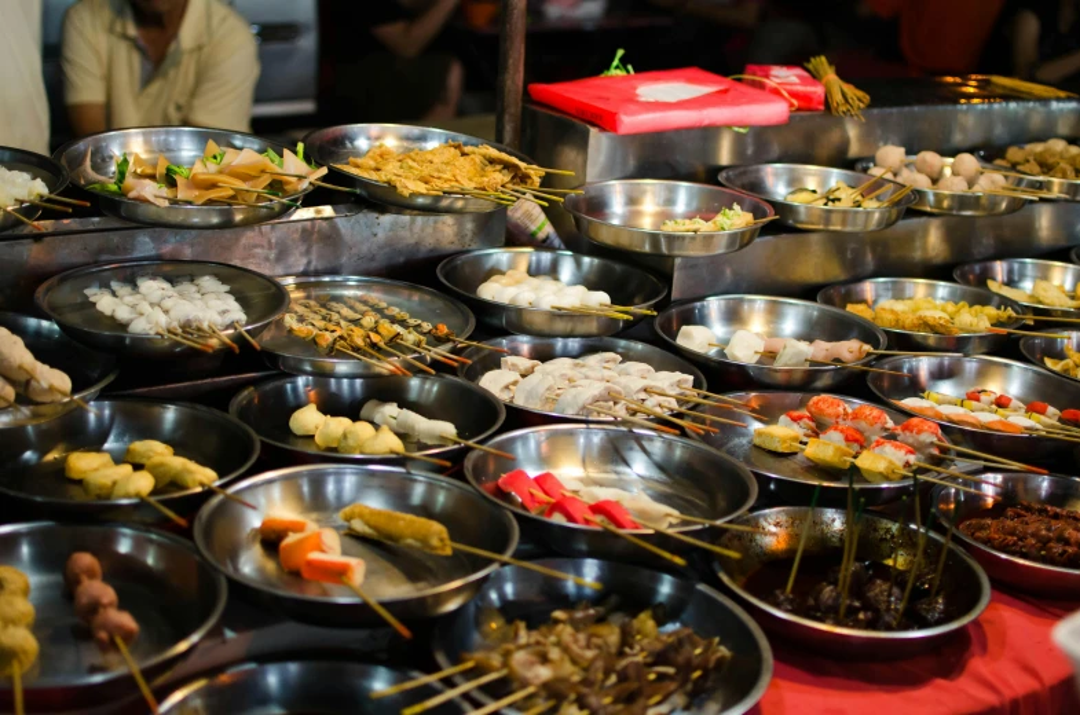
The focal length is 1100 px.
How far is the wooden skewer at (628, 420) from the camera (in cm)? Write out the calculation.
Opposite edges: (589, 406), (677, 434)
Physical span: about 28.5 cm
Span in the image = sqrt((677 - 589)^2 + (434 - 406)^2) = 92 px
Distance from the camera = focal length * physical span / span in the image = 1100 * 28.5 / 92 = 340.8 cm
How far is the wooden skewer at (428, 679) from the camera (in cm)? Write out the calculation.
Opposite edges: (371, 697), (475, 664)
Physical span: about 22.4 cm
Span in the image = sqrt((475 - 371)^2 + (697 - 664)^2) = 109 px
Distance from the camera = focal length * physical span / span in the image = 1100 * 22.4 / 109 = 226.1 cm
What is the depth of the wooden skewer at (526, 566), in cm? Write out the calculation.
Opposite edges: (450, 543), (601, 587)
Physical span: about 36.6 cm
Span in the image = sqrt((601 - 450)^2 + (587 - 543)^2) = 157 px
Distance from the camera = focal length * physical span / span in the image = 1100 * 36.6 / 157 = 256.4 cm
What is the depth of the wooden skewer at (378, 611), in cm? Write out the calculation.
Opposite edges: (343, 577), (411, 638)
Physical span: about 19.6 cm
Span in the image = sqrt((411 - 343)^2 + (638 - 577)^2) = 91 px
Distance from the camera = focal length * physical span / span in the image = 1100 * 19.6 / 91 = 236.9 cm
